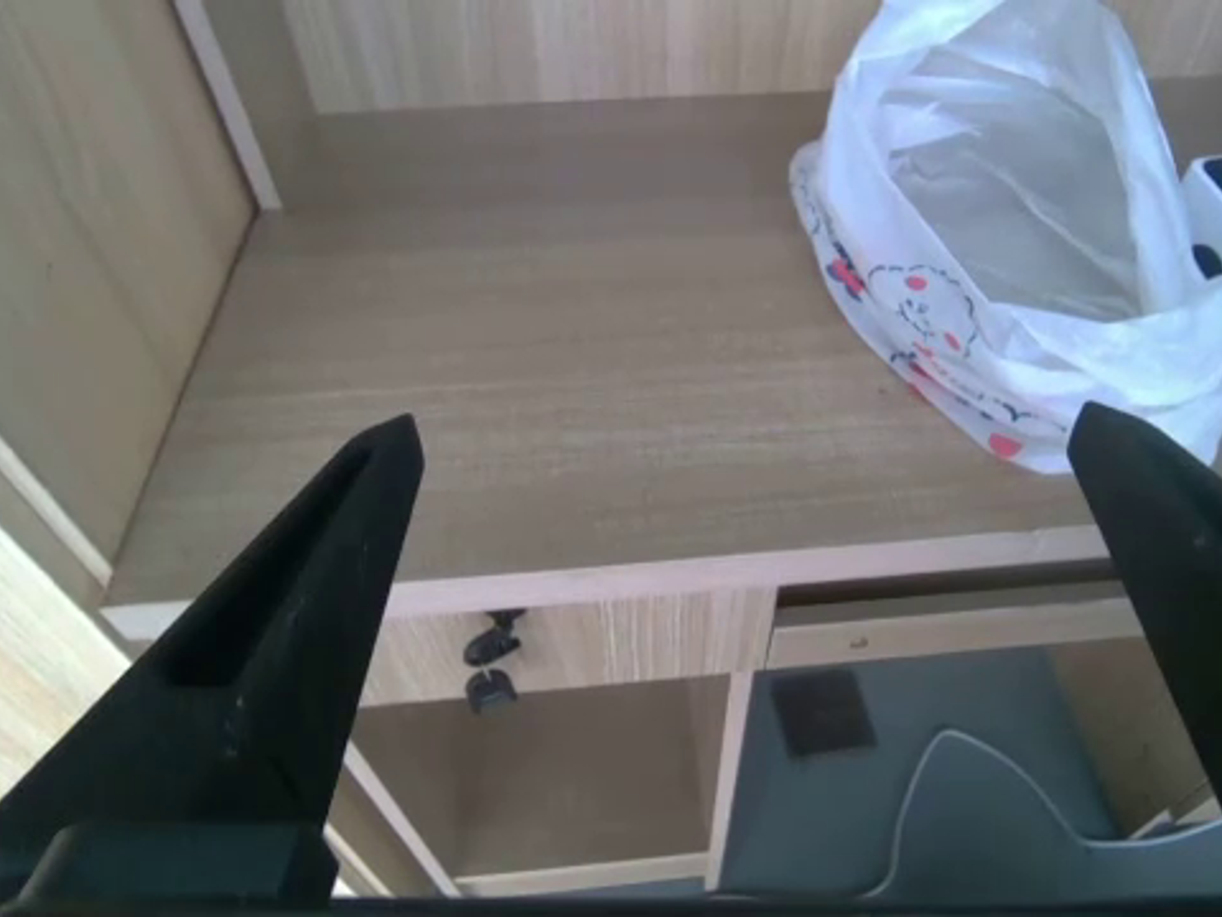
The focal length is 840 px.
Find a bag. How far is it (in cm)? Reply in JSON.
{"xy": [983, 182], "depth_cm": 60.0}
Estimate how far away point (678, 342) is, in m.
0.499
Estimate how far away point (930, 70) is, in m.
0.585
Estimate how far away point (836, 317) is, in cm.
51.7
